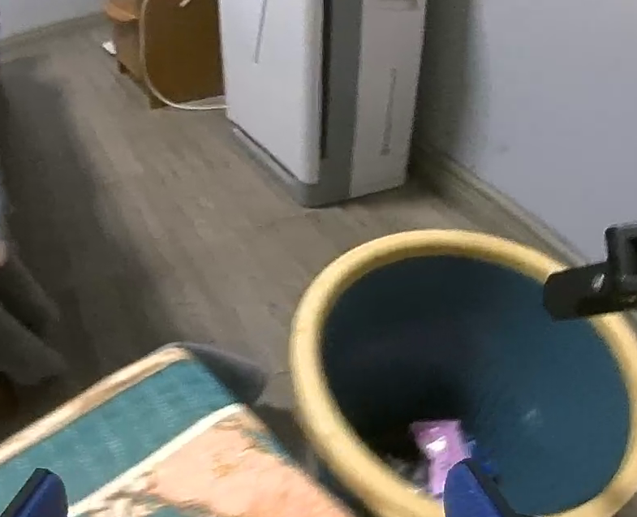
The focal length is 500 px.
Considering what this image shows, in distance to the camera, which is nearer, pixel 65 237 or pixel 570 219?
pixel 570 219

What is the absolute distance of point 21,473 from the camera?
0.240 m

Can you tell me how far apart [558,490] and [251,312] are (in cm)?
46.6

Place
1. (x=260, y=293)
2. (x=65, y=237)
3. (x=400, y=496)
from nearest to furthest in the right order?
1. (x=400, y=496)
2. (x=260, y=293)
3. (x=65, y=237)

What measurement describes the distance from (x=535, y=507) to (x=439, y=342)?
18.4 centimetres

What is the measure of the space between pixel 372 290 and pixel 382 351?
0.230 ft

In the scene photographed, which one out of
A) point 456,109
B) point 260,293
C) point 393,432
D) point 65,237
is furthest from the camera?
point 456,109

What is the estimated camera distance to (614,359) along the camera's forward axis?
1.071ft

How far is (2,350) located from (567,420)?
56.2 centimetres

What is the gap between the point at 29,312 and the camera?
1.621 ft

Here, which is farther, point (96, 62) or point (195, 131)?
point (96, 62)

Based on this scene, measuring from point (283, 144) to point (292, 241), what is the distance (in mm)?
201

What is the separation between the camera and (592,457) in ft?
1.042

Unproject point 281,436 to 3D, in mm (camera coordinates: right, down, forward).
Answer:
(-40, 200, 538)

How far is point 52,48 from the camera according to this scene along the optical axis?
2059 mm

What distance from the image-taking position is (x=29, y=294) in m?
0.492

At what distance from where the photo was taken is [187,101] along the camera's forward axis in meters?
1.319

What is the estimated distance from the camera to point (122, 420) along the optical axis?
27.7cm

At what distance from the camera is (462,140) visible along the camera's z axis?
89.8 centimetres

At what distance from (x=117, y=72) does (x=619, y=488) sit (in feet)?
5.994

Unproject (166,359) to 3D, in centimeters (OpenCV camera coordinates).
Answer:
(-10.1, 6.6, 31.8)

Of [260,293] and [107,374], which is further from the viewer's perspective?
[260,293]

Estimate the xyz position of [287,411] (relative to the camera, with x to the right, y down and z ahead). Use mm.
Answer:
(-35, 179, 569)
